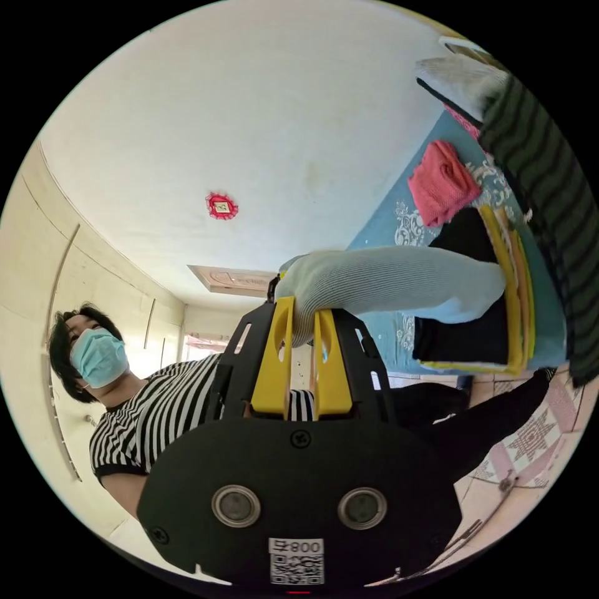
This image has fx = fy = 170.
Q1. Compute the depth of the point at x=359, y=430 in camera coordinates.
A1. about 46 millimetres

